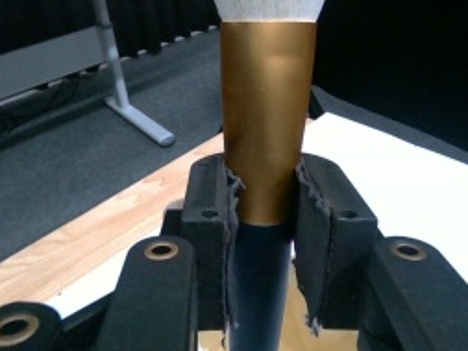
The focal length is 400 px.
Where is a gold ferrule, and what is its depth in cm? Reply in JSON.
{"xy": [265, 47], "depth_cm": 8.0}
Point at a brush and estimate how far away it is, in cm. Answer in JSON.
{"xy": [259, 133], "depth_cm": 8.6}
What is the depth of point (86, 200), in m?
1.424
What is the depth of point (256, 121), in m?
0.085
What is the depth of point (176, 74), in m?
2.177
